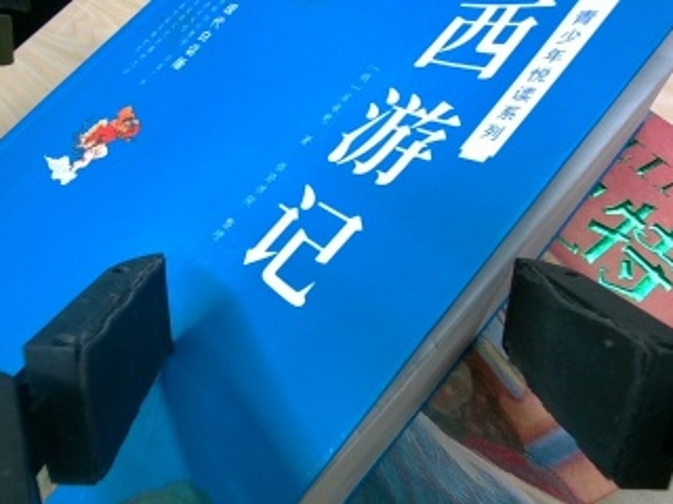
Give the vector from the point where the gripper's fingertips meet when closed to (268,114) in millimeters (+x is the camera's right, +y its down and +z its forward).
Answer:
(-17, -44, 5)

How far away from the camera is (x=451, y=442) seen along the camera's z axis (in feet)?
0.34

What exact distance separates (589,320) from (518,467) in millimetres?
47

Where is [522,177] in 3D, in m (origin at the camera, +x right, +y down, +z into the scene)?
(0.032, -0.013, 0.083)

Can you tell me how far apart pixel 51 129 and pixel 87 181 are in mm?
47

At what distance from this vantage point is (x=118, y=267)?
0.270 feet

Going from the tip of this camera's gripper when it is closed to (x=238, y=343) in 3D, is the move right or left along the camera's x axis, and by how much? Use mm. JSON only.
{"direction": "left", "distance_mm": 18}

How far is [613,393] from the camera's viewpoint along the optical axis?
6.4cm

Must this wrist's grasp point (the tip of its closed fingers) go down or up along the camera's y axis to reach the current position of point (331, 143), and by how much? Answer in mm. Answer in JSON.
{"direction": "up", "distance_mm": 33}

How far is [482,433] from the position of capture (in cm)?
10.2

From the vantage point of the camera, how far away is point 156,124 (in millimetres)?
136

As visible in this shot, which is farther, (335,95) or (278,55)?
(278,55)

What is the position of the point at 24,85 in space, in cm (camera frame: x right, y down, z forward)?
(-26.7, -14.3, 36.5)

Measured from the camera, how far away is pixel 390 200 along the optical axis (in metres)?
0.09

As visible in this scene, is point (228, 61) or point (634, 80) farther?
point (228, 61)

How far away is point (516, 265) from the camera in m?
0.08

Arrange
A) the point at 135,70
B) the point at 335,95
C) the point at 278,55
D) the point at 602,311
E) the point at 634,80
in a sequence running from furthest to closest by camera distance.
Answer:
the point at 135,70 > the point at 278,55 > the point at 335,95 > the point at 634,80 > the point at 602,311

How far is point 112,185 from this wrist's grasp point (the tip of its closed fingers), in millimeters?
70

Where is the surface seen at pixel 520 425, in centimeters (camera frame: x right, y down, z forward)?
(3.9, 3.7, 10.2)

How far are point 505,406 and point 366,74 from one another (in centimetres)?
8.3

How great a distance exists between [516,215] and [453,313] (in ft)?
0.07

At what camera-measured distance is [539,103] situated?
90 millimetres

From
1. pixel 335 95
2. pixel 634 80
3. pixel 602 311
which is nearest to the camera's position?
pixel 602 311

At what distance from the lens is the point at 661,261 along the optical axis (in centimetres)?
11.4

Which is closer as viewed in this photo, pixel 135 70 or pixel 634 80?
pixel 634 80

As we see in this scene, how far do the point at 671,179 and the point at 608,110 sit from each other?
0.05 metres

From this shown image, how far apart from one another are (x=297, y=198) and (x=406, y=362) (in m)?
0.04
